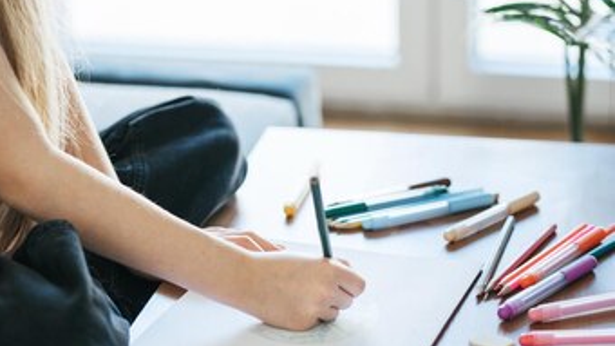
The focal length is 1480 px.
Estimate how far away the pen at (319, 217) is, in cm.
124.1
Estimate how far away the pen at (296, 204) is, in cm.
143.7
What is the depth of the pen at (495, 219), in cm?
137.5
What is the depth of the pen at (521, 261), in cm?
129.4
